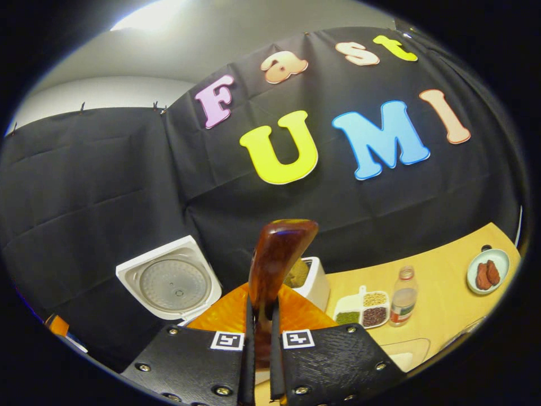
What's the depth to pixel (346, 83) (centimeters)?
53.0 cm
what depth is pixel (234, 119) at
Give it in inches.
31.1 in
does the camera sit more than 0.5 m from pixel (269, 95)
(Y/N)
Y
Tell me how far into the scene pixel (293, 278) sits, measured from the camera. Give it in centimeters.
44.1 cm
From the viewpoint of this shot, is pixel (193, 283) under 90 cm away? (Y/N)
Y
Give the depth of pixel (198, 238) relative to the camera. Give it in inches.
40.4 in
